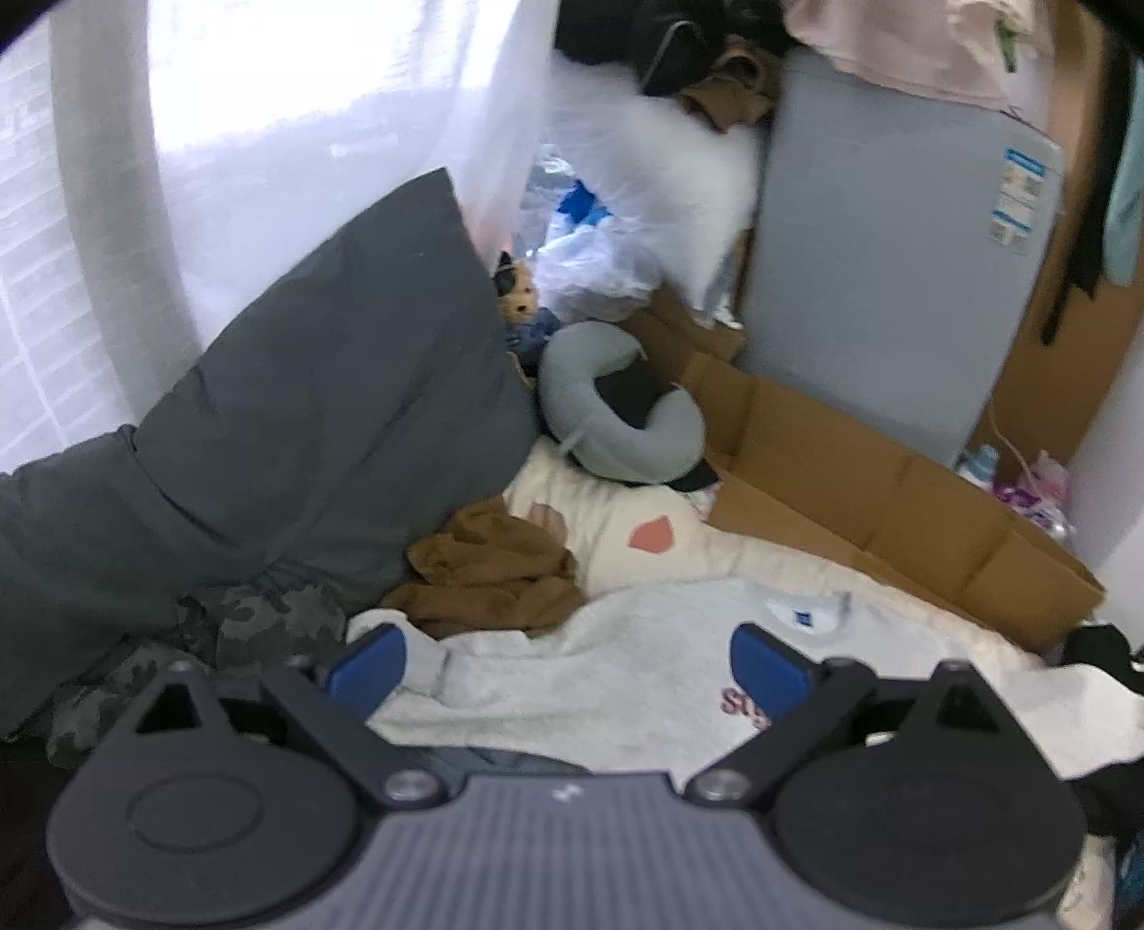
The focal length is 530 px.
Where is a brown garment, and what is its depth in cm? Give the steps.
Pixel: (494, 569)
Opposite edges: (423, 539), (552, 628)
Size in pixels = √((552 - 423)² + (628 - 539)²) = 157 px
Actual size ≈ 19.1 cm
Distance from the camera = focal length · actual size / size in pixels = 530 · 19.1 / 157 = 64.5 cm
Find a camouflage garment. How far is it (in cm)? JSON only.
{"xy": [228, 631], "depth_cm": 39.9}
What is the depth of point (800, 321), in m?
0.775
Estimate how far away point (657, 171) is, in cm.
66.0
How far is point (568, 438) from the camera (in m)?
0.715
